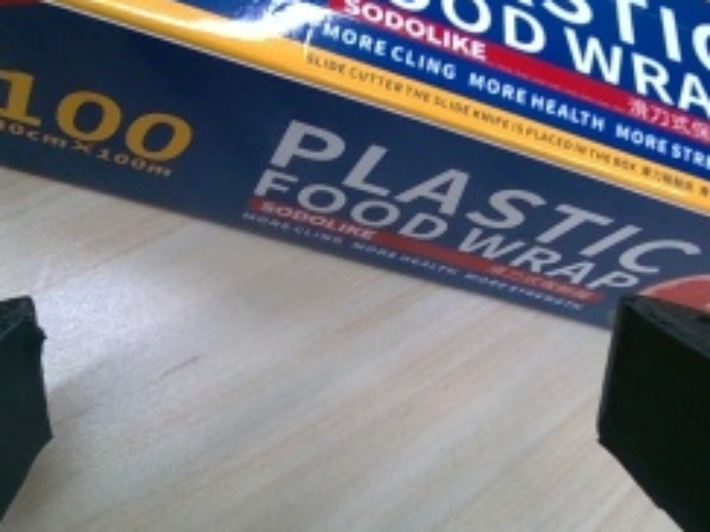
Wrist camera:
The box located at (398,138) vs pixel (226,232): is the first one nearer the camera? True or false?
True
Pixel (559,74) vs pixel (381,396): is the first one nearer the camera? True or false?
True
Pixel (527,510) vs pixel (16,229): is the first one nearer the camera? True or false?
False
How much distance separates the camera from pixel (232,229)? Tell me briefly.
Looks like 0.136 m.
